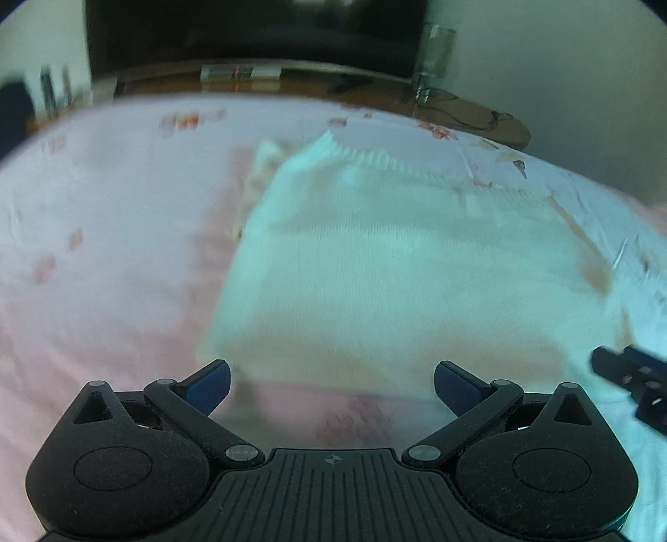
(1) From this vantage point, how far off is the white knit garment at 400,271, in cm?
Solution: Roughly 22.7 centimetres
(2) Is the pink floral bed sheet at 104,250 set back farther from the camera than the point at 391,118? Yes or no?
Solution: No
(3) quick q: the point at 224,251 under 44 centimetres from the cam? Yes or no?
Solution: Yes
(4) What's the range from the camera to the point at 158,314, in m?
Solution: Roughly 0.182 metres
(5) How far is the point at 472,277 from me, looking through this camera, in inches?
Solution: Roughly 9.2 inches
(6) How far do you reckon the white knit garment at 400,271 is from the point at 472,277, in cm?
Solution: Roughly 6.3 centimetres
